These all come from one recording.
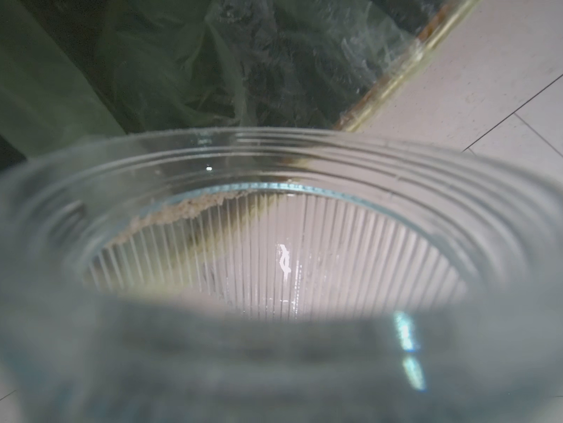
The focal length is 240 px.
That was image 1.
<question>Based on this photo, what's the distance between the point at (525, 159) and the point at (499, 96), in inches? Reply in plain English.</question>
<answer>My estimate is 2.6 inches.</answer>
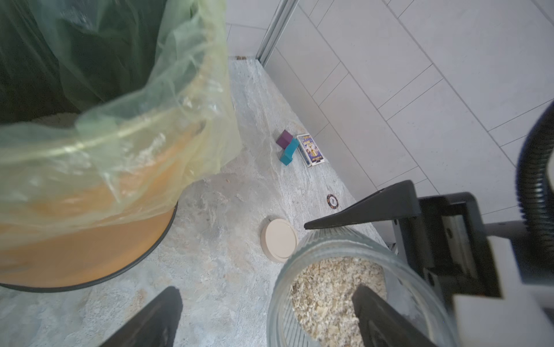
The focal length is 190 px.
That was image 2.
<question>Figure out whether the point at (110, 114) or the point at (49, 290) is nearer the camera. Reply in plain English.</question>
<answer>Going with the point at (110, 114).</answer>
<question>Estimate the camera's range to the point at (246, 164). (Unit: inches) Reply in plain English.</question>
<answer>Roughly 17.2 inches from the viewpoint.</answer>
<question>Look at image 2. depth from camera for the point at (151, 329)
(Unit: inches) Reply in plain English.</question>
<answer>Its depth is about 2.7 inches.</answer>
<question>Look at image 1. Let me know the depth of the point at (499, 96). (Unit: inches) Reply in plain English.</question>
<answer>The point at (499, 96) sits about 9.6 inches away.</answer>
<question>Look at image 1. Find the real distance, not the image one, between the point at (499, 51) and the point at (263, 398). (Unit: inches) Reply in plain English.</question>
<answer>The distance is about 12.6 inches.</answer>
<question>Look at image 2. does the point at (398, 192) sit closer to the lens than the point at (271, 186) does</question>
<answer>Yep</answer>
